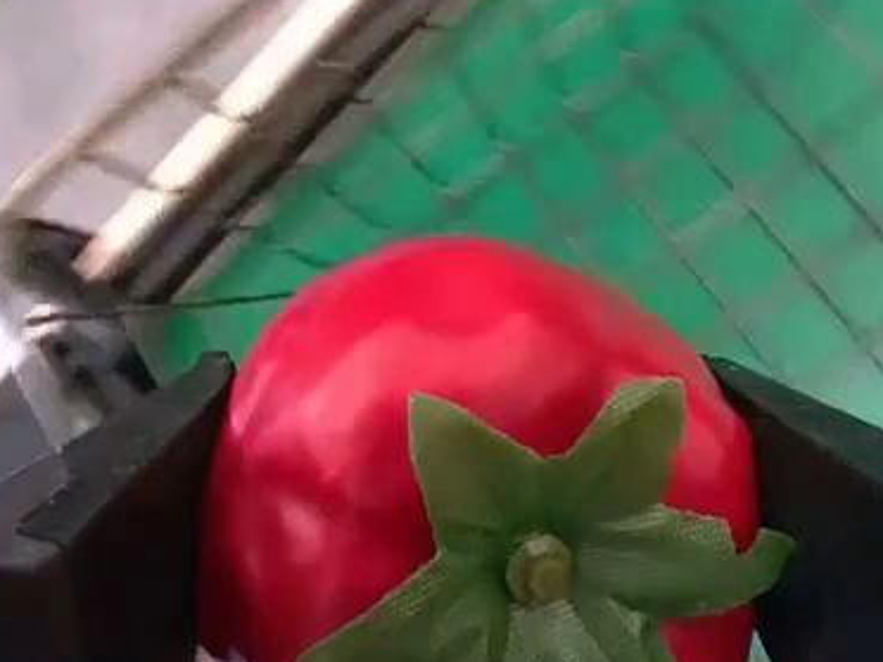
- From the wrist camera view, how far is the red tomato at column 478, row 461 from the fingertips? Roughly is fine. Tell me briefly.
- approx 40 mm
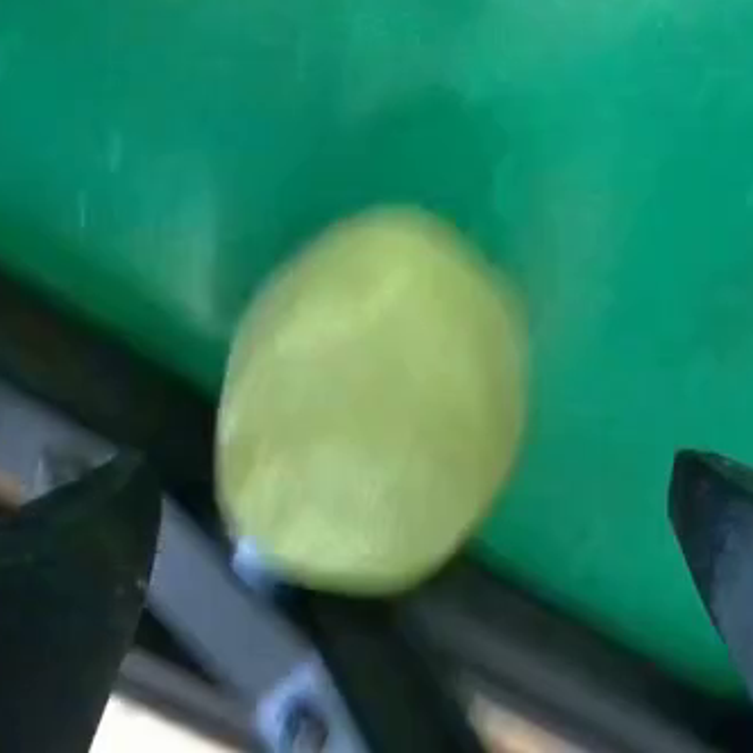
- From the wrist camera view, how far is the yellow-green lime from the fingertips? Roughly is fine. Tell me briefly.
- approx 19 mm
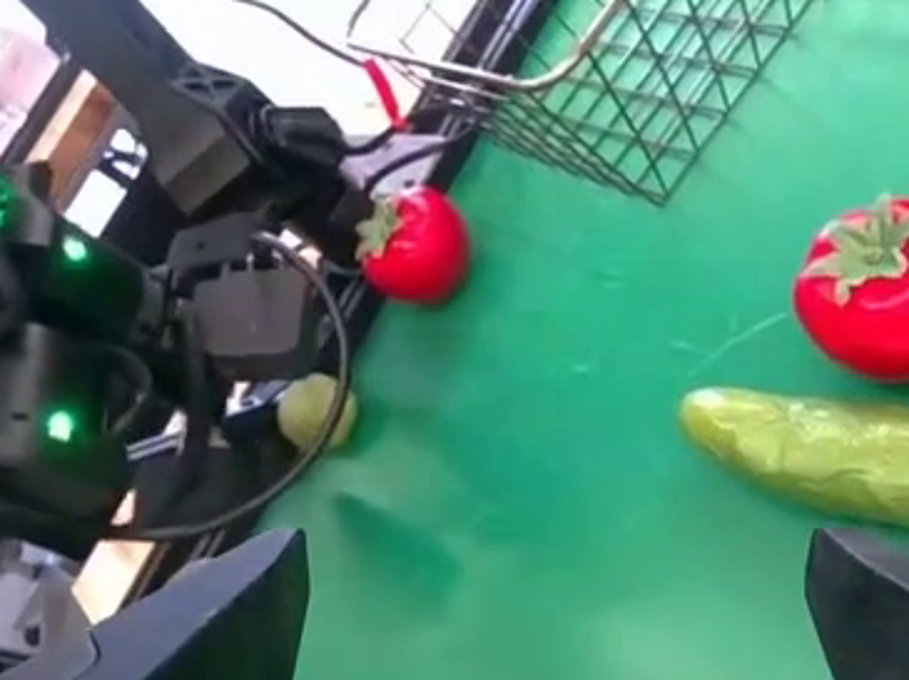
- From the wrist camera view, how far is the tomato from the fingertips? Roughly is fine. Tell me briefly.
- approx 230 mm
